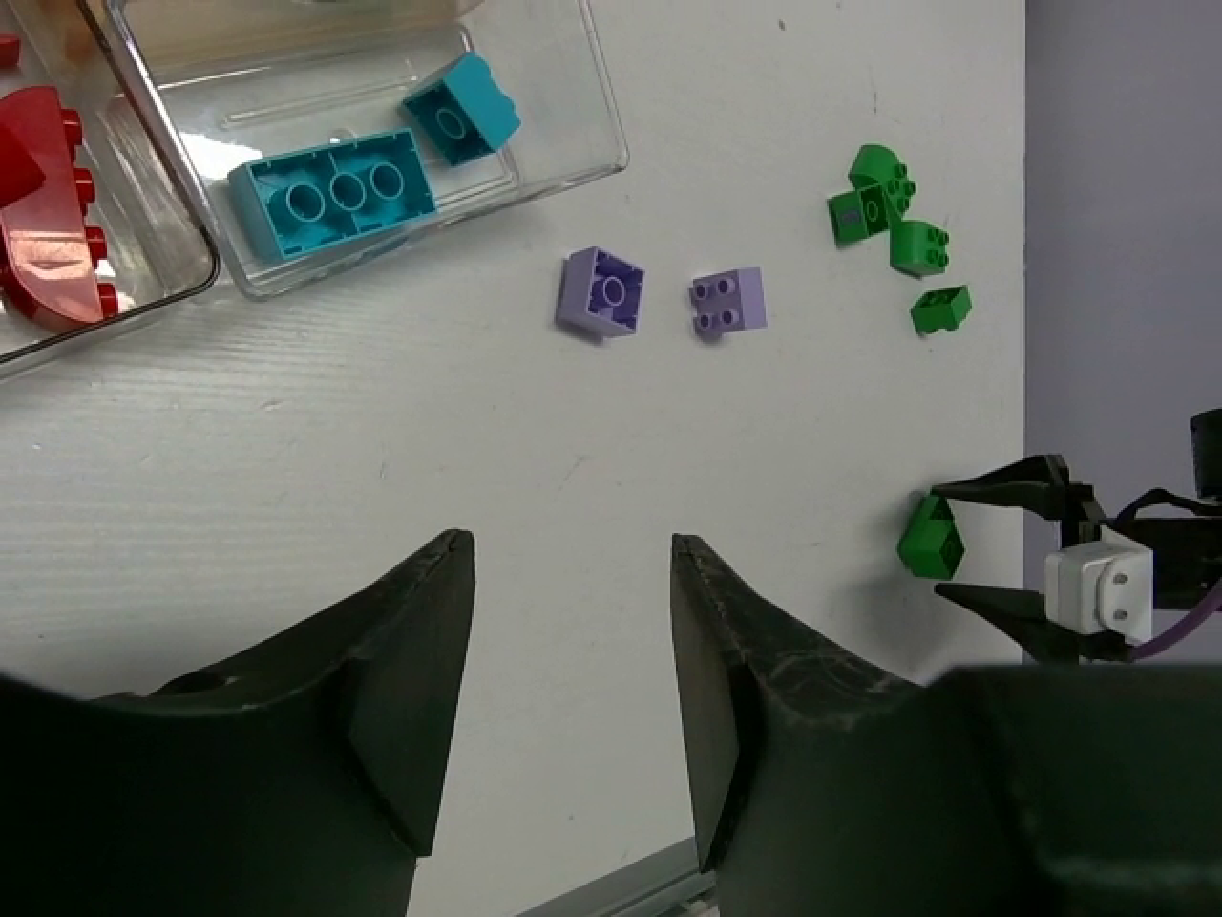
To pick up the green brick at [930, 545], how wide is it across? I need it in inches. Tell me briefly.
The green brick at [930, 545] has a width of 1.7 inches.
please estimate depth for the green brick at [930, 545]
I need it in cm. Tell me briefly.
The depth of the green brick at [930, 545] is 54.1 centimetres.
